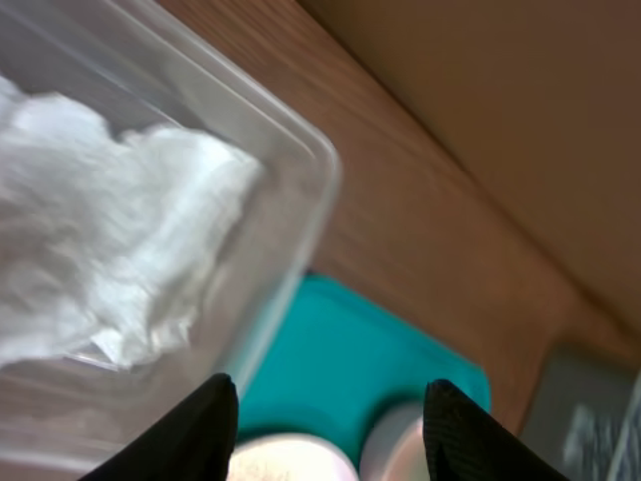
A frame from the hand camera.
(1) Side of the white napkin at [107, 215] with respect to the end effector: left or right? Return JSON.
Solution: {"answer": "left"}
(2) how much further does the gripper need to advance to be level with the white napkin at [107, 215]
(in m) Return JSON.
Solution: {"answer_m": 0.164}
